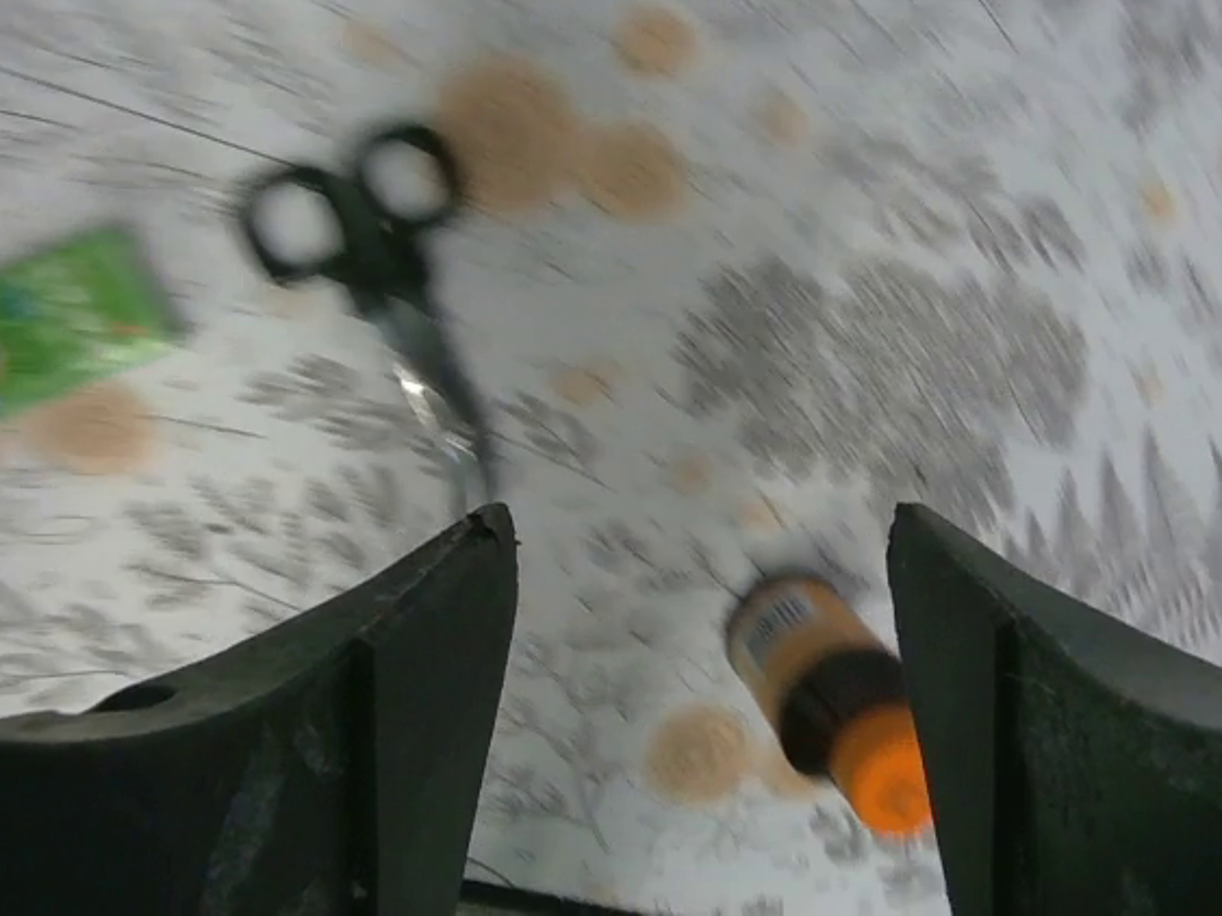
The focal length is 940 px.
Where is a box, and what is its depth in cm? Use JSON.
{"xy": [24, 331], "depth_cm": 24.0}
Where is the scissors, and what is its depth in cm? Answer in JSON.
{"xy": [389, 274], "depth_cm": 27.4}
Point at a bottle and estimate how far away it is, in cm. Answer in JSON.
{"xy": [821, 689], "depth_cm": 26.3}
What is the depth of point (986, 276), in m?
0.326
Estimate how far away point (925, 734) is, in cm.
12.3
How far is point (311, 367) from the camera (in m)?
0.276
